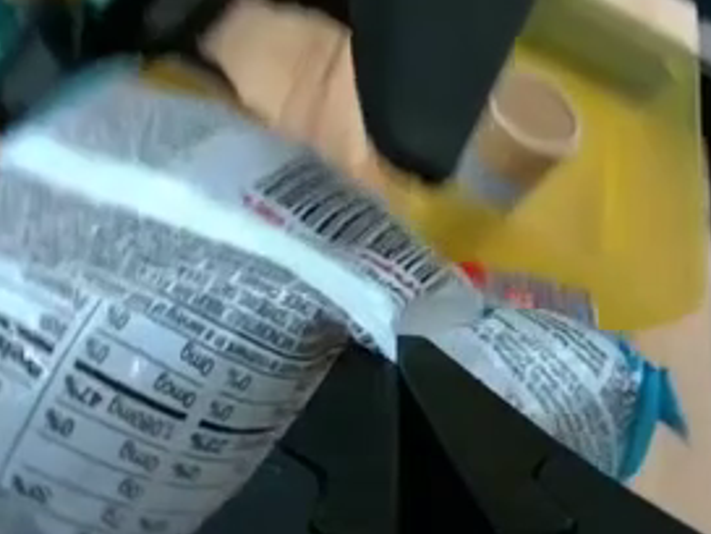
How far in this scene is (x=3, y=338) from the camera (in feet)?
0.302

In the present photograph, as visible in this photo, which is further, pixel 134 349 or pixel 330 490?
pixel 134 349

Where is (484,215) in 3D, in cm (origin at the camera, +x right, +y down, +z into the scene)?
(7.0, -2.8, 47.1)

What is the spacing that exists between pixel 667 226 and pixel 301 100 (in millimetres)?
247

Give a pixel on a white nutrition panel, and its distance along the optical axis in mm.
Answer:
[98, 310], 93 mm

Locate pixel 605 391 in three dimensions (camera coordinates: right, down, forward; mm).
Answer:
(36, 18, 127)

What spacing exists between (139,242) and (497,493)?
50 mm

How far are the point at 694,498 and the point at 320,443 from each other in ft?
1.605

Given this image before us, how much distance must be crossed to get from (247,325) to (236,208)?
1.5cm

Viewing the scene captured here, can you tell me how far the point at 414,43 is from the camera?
0.112 meters

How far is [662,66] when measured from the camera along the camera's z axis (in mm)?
650

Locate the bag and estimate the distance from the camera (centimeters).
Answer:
(369, 325), 9.6 centimeters

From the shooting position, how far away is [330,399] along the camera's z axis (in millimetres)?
86

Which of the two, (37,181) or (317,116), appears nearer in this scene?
(37,181)

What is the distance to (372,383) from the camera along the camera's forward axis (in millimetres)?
91

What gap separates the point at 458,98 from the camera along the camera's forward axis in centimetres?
11.5

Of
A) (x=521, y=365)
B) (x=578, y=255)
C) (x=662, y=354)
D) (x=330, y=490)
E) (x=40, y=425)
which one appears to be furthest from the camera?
(x=662, y=354)

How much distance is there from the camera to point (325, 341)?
0.095 meters

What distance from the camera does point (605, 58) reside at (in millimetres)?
658
